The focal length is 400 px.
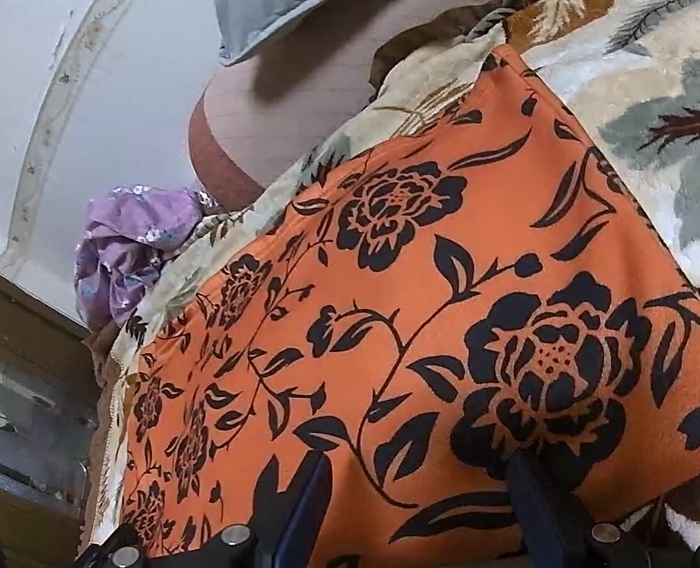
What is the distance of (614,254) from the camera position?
0.342ft

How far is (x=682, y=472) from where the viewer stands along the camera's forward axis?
0.205 ft

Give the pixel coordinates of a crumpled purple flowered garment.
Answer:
(134, 242)

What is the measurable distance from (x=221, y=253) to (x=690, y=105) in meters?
0.53

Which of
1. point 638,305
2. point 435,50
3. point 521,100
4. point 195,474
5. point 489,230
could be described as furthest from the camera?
point 435,50

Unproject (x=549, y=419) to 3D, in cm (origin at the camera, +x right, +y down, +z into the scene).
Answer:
(5.7, 3.8, 9.7)

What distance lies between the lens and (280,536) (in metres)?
0.07

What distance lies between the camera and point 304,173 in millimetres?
443

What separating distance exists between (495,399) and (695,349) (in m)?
0.06

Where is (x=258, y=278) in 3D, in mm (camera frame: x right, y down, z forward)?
(-75, -6, 315)

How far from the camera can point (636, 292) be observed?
92 mm

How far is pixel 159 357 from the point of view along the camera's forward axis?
1.382 ft

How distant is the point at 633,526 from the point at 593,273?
8.2 cm

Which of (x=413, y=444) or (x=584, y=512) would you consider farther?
(x=413, y=444)

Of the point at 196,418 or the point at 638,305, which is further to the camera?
the point at 196,418

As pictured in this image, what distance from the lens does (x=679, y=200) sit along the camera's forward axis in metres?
0.12

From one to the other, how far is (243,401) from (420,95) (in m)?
0.32

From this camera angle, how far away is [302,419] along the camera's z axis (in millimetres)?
174
